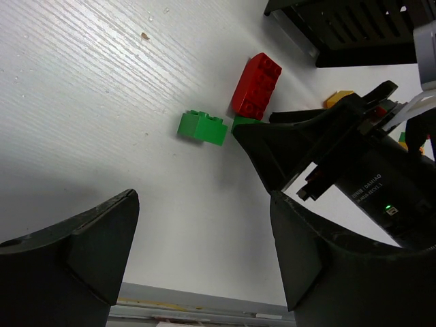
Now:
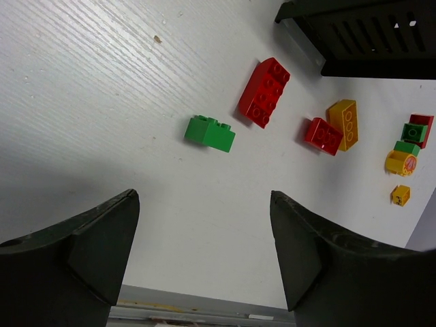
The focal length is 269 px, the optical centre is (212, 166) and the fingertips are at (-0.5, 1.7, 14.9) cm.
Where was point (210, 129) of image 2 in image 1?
[201, 123]
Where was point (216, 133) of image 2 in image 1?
[208, 126]
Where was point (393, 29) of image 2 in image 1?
[383, 16]
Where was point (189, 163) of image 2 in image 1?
[184, 159]
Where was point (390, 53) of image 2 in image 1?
[383, 39]
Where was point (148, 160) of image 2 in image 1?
[141, 156]
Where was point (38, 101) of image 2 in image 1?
[29, 100]
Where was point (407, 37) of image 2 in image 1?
[397, 22]
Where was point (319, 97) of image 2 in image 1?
[315, 89]
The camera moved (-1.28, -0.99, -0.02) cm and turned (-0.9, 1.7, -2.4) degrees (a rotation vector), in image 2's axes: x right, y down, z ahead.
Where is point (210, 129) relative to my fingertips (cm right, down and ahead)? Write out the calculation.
Match in image 1: (201, 123)
Lens distortion: small
Without the rotation = (201, 123) rotated by (0.9, -1.7, 2.4) degrees = (195, 118)
Parallax in x = 195 - 210 = -15 px
Pixels from centre = 195 - 212 = -17 px
Depth = (focal length * move right - pixels from centre * move ahead) / parallax = (269 * (-1.28) - (-17) * (-0.02)) / (-15) = (-344.32 - 0.34) / (-15) = -344.66 / (-15) = 23.0 cm
Right of the camera = (x - centre x) * depth / focal length = (210 - 212) * 23.0 / 269 = -0.2 cm
Down from the camera = (y - centre y) * depth / focal length = (129 - 166) * 23.0 / 269 = -3.2 cm
From the fingertips = (right, down, depth) - fingertips = (-0.2, -3.2, 23.0) - (-0.5, 1.7, 14.9) = (0.3, -4.9, 8.1) cm
Is that point where the fingertips would close? no
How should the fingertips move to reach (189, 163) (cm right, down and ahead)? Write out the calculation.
Match in image 1: (184, 159)
Lens distortion: small
Without the rotation = (184, 159) rotated by (0.9, -1.7, 2.4) degrees = (176, 153)
Parallax in x = 176 - 189 = -13 px
Pixels from centre = 176 - 212 = -36 px
Depth = (focal length * move right - pixels from centre * move ahead) / parallax = (269 * (-1.28) - (-36) * (-0.02)) / (-13) = (-344.32 - 0.72) / (-13) = -345.04 / (-13) = 26.5 cm
Right of the camera = (x - centre x) * depth / focal length = (189 - 212) * 26.5 / 269 = -2.3 cm
Down from the camera = (y - centre y) * depth / focal length = (163 - 166) * 26.5 / 269 = -0.3 cm
From the fingertips = (right, down, depth) - fingertips = (-2.3, -0.3, 26.5) - (-0.5, 1.7, 14.9) = (-1.8, -2.0, 11.6) cm
Is that point where the fingertips would close? no
